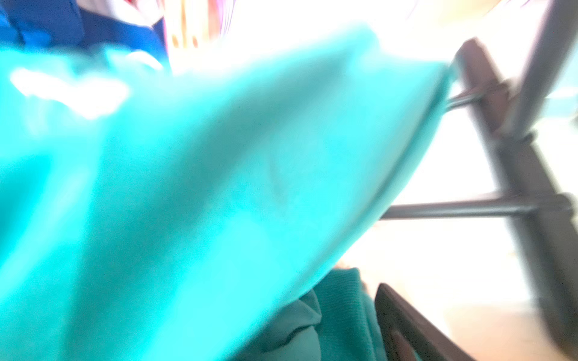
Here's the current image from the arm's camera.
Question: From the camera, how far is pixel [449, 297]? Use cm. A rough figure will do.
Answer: The depth is 22 cm.

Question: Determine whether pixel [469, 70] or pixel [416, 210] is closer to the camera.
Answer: Closer: pixel [416, 210]

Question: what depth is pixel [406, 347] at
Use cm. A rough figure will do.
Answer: It's about 8 cm away.

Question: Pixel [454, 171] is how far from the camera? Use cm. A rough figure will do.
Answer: Pixel [454, 171] sits about 28 cm away.

